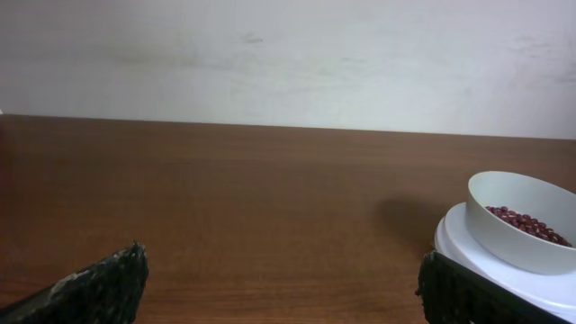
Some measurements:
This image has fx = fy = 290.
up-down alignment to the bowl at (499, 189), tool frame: down: 3.9 inches
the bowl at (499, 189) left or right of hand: right
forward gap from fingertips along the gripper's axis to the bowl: 8.3 inches
